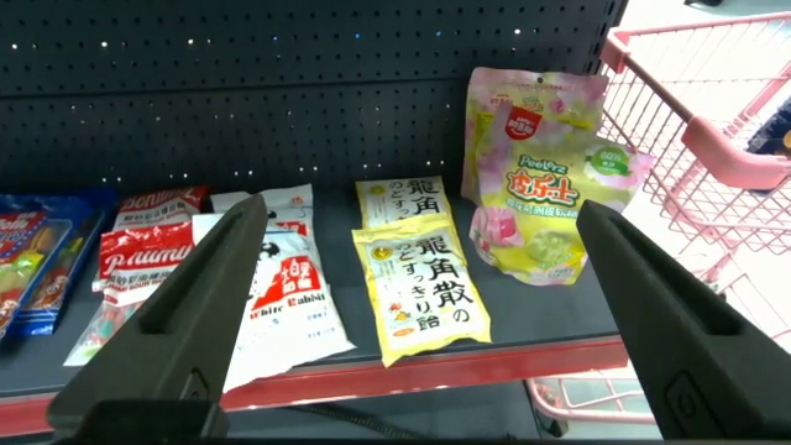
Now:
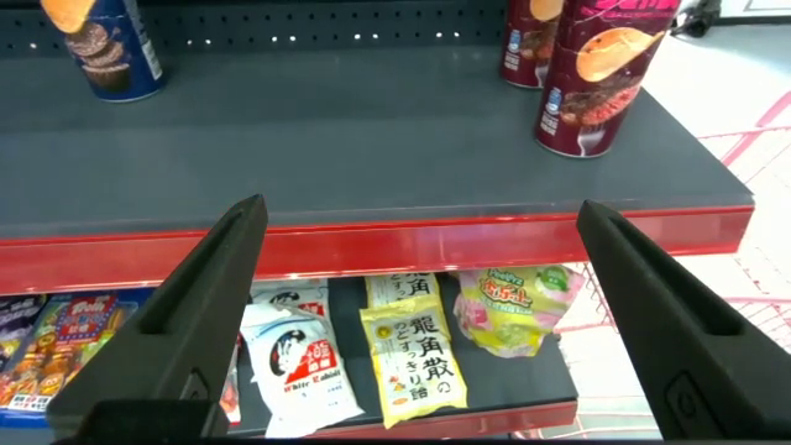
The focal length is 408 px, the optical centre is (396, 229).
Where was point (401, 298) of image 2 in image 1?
[403, 217]
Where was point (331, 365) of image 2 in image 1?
[313, 287]
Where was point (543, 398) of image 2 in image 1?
[586, 332]
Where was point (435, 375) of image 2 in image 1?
[449, 301]
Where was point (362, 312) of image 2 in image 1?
[355, 233]
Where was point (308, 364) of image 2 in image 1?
[282, 283]
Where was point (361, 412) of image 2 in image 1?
[352, 347]
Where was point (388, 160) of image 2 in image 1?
out of view
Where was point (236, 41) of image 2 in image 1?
out of view
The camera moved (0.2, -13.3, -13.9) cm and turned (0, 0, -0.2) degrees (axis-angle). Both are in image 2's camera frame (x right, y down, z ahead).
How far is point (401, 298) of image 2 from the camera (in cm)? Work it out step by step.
In image 1: (403, 217)
Lens distortion: small
With the camera's turn undone = (403, 217) rotated by (0, 0, 0.2) degrees = (403, 217)
Shift in y = 217 - 298 = -81 px
Pixels from centre = 217 - 229 = -12 px
Depth = (focal length * move down - pixels from centre * move ahead) / shift = (408 * (-13.3) - (-12) * (-13.9)) / (-81) = (-5426.4 - 166.8) / (-81) = -5593.2 / (-81) = 69.1 cm
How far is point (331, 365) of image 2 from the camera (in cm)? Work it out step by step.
In image 1: (313, 287)
Lens distortion: small
With the camera's turn undone = (313, 287) rotated by (0, 0, 0.2) degrees = (313, 287)
Shift in y = 287 - 365 = -78 px
Pixels from centre = 287 - 229 = 58 px
Depth = (focal length * move down - pixels from centre * move ahead) / shift = (408 * (-13.3) - 58 * (-13.9)) / (-78) = (-5426.4 - (-806.2)) / (-78) = -4620.2 / (-78) = 59.2 cm
